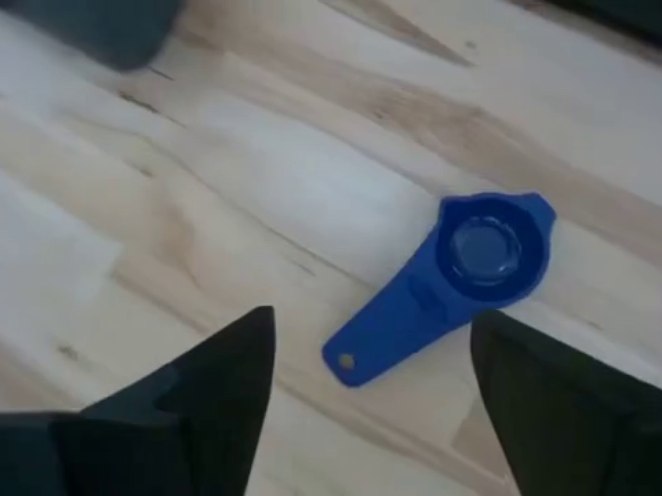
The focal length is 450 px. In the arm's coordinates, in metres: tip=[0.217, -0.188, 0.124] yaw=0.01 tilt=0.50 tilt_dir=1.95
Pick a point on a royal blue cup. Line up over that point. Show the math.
Royal blue cup: at (453, 283)
Spot straight below the gripper: (400, 317)
Gap right in the picture ≈ 0.024 m
Gap up in the picture ≈ 0.016 m
Picture right, in the arm's axes = (cos(yaw), sin(yaw)) = (cos(0.01), sin(0.01)) = (1.000, 0.010)
Picture up, in the arm's axes = (-sin(yaw), cos(yaw)) = (-0.010, 1.000)
Move = gap right × picture right + gap up × picture up = 0.024 × (1.000, 0.010) + 0.016 × (-0.010, 1.000) = (0.024, 0.016) m
Goal = tip + move = (0.217, -0.188) + (0.024, 0.016) = (0.241, -0.172) m
Length of the move = √(0.024² + 0.016²) = 0.029 m
Already lined up (within 0.02 m)? 0.029 ≥ 0.02, so no
